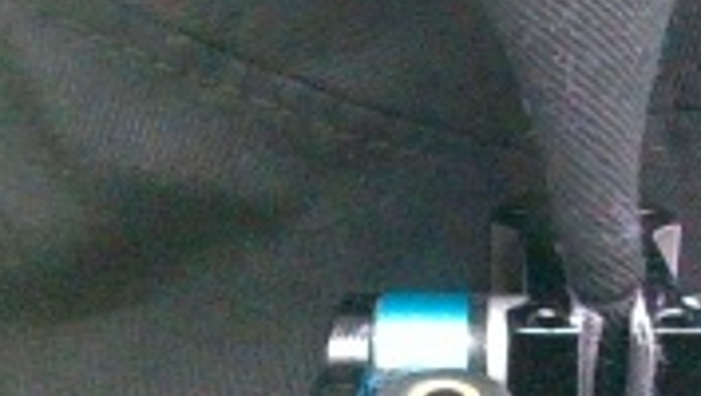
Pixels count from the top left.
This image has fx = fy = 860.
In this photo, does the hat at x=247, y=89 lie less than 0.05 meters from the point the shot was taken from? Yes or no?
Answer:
no
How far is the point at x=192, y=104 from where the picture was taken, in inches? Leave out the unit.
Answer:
4.7
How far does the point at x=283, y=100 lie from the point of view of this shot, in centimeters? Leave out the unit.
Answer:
11.9
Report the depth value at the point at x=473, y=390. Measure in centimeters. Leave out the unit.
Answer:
7.8
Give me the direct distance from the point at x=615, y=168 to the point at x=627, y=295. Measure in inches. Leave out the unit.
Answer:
0.5
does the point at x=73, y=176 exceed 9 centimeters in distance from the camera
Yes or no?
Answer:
yes
